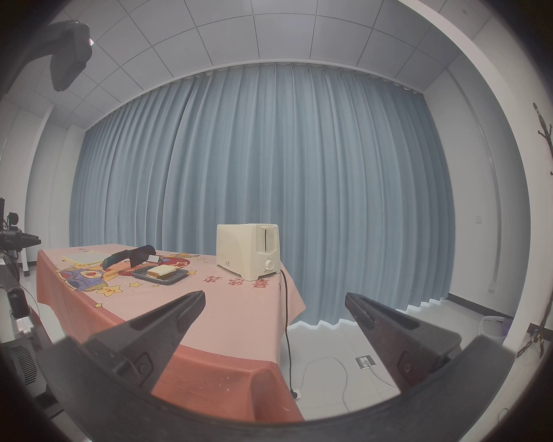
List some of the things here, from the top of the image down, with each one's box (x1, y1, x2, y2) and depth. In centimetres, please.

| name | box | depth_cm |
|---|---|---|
| blue curtain | [70, 64, 454, 324] | 122.1 |
| cream toaster | [216, 224, 281, 281] | 40.7 |
| bread slice | [147, 264, 177, 279] | 34.7 |
| dark gray tray | [132, 265, 188, 285] | 39.2 |

